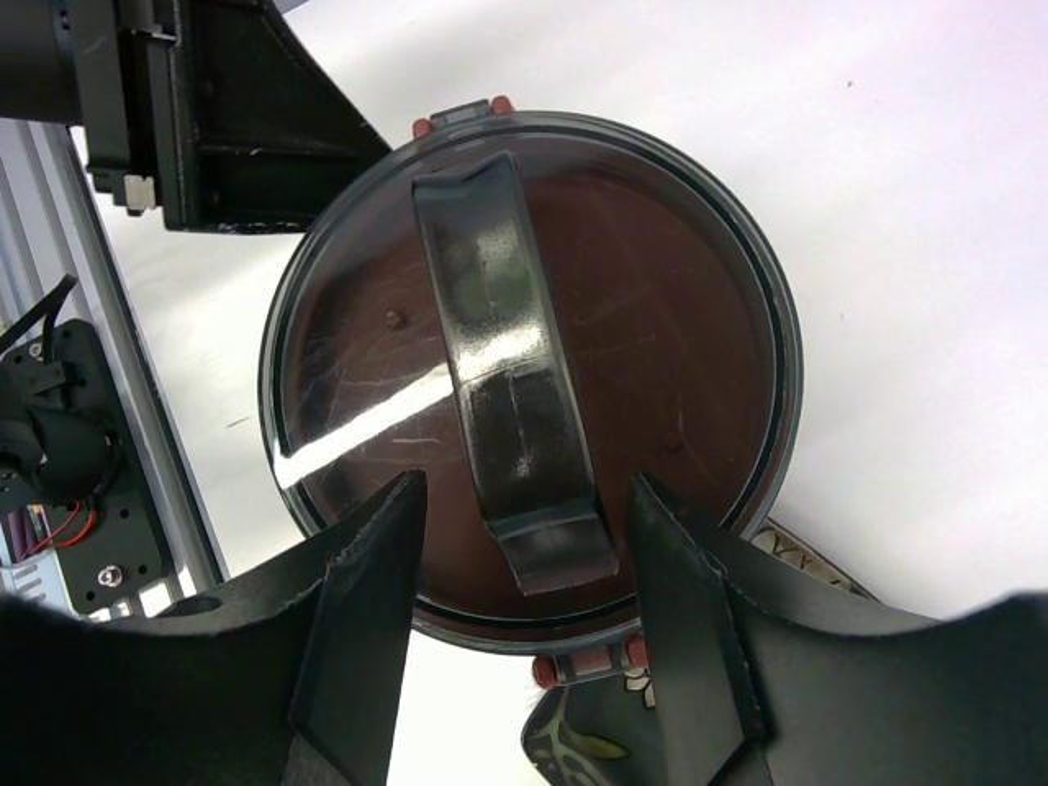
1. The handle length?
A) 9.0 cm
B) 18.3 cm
A
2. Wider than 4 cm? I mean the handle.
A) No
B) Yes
A
